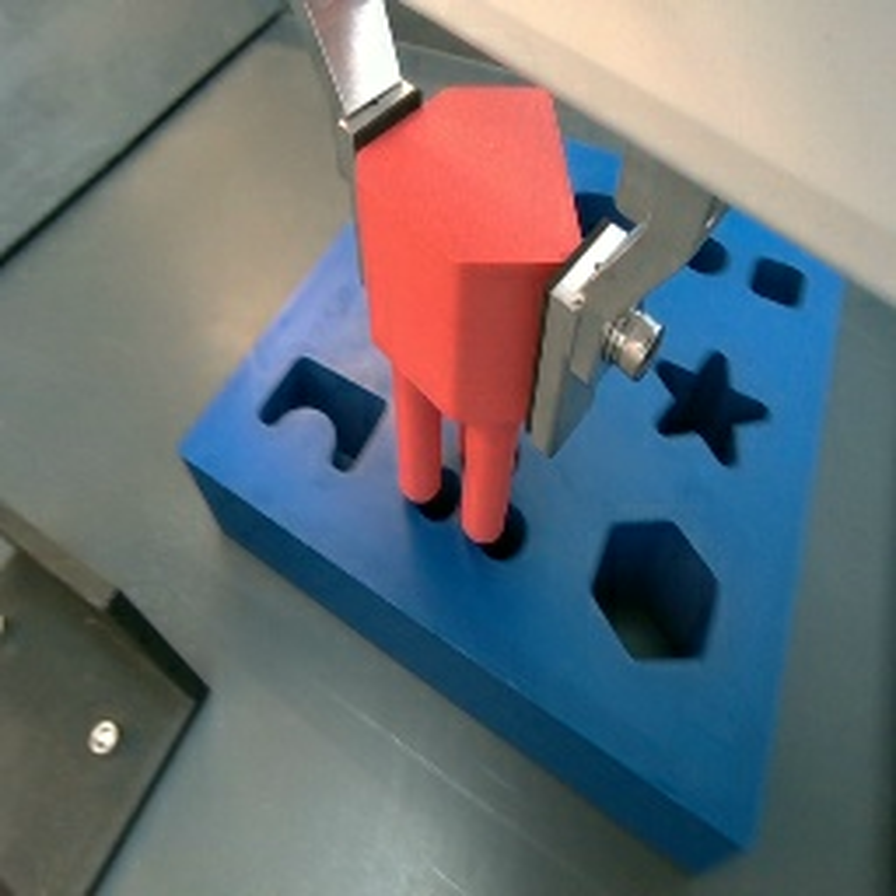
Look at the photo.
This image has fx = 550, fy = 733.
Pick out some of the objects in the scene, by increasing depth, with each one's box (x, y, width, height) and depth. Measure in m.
black metal bracket: [0, 504, 206, 392]; 0.229 m
blue shape sorting block: [182, 214, 662, 654]; 0.233 m

